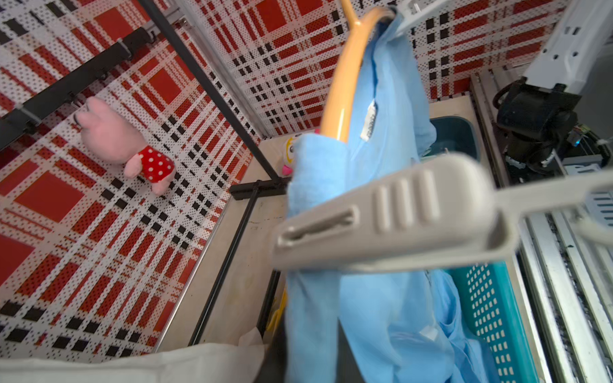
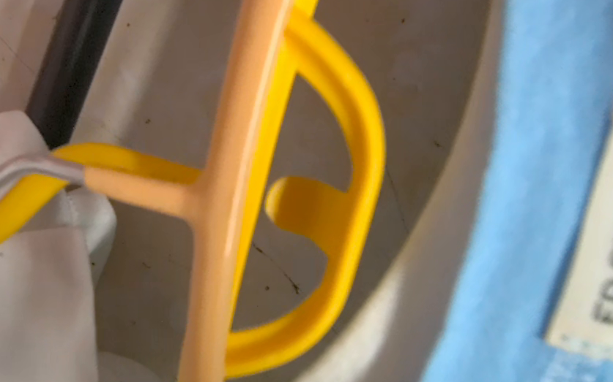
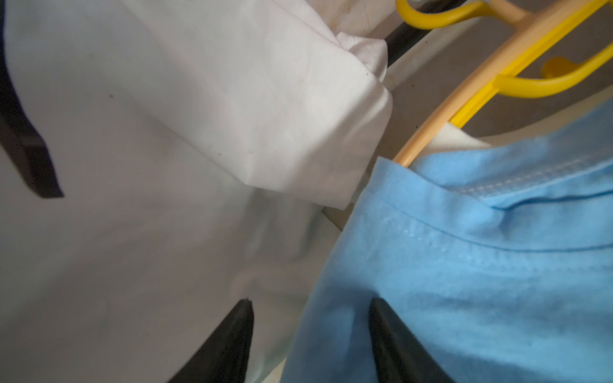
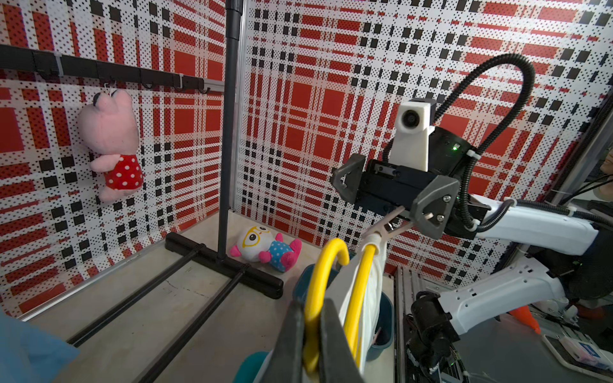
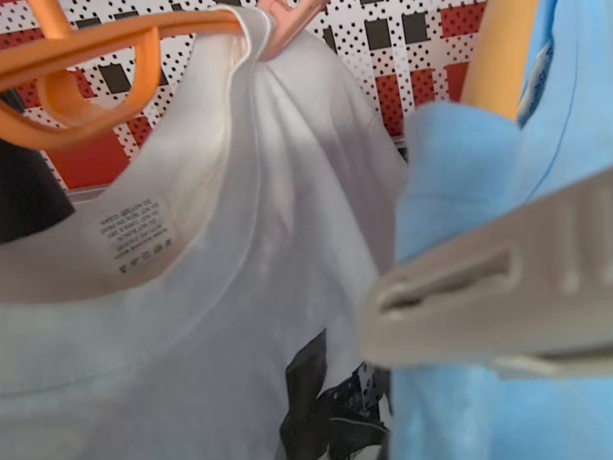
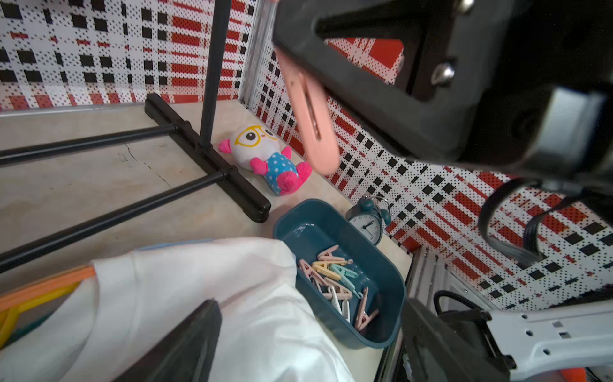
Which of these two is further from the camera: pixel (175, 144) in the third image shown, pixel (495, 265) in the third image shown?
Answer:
pixel (175, 144) in the third image shown
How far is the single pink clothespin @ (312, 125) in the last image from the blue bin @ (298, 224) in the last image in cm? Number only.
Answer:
37.1
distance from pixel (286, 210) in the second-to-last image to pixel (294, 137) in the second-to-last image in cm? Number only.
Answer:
3.9
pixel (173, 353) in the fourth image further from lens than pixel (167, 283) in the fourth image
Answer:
no
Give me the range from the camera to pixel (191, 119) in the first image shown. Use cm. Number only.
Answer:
71.1
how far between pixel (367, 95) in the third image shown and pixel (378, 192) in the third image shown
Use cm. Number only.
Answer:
7.6
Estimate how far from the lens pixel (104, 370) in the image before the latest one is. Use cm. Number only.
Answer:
14.9
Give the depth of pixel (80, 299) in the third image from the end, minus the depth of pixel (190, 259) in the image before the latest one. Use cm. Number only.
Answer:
30.5
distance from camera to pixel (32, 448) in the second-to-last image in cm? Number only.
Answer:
13.6
